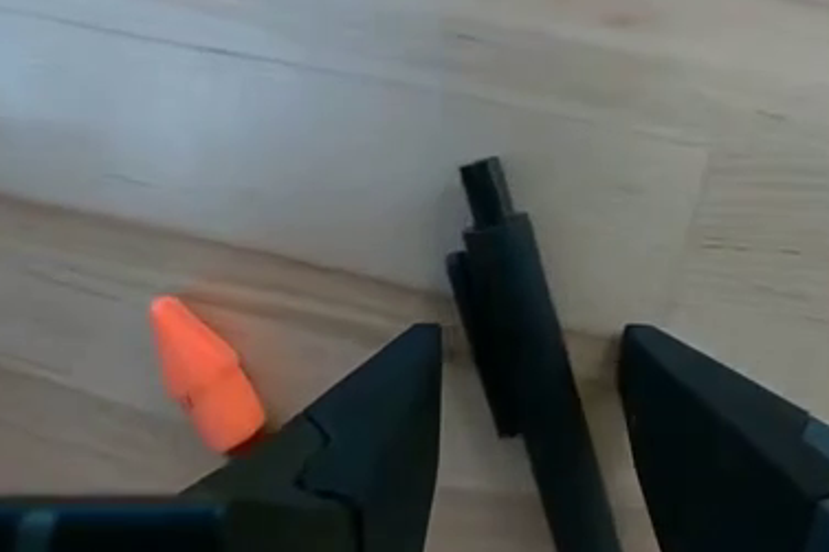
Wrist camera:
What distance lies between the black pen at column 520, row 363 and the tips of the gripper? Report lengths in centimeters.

Around 0.6 centimeters

